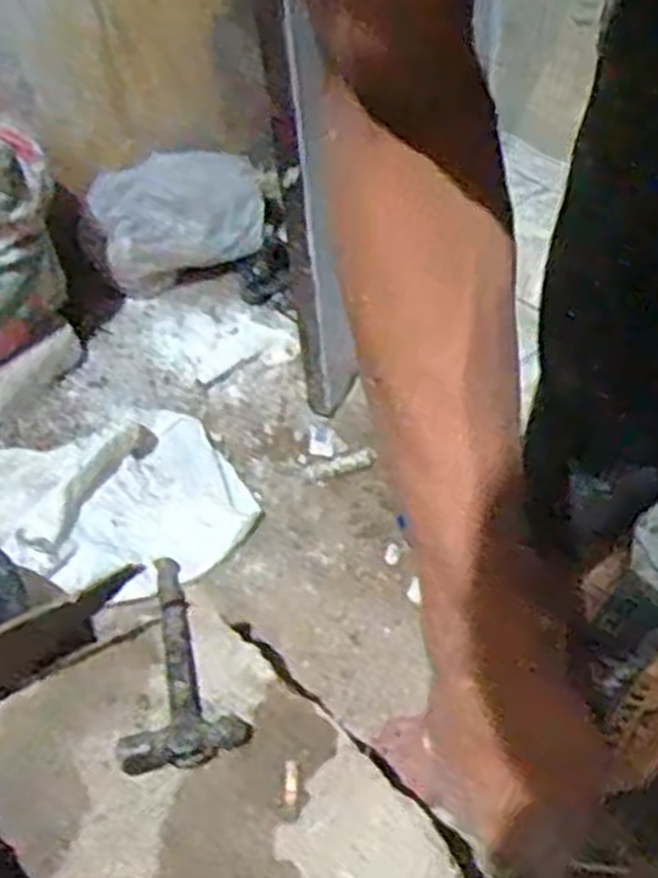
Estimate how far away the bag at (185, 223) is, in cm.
149.1
